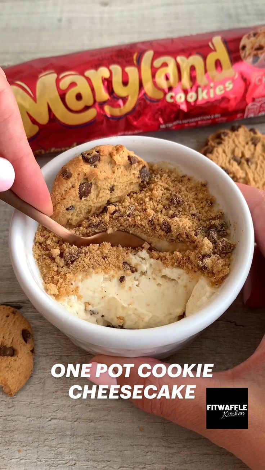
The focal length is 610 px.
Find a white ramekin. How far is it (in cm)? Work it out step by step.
Location: (150, 335)
Opposite edges: (45, 316), (241, 194)
Apparent size = sqrt((241 - 45)^2 + (316 - 194)^2) = 231 px
Real size: about 9.0 cm
Depth = focal length * real size / apparent size = 610 * 9.0 / 231 = 23.8 cm
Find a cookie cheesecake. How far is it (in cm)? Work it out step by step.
Location: (143, 214)
Opposite edges: (54, 208), (224, 277)
Apparent size = sqrt((224 - 54)^2 + (277 - 208)^2) = 183 px
Real size: about 7.5 cm
Depth = focal length * real size / apparent size = 610 * 7.5 / 183 = 25.0 cm
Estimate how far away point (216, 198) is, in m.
0.257
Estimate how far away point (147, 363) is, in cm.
24.2
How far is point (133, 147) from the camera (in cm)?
26.5
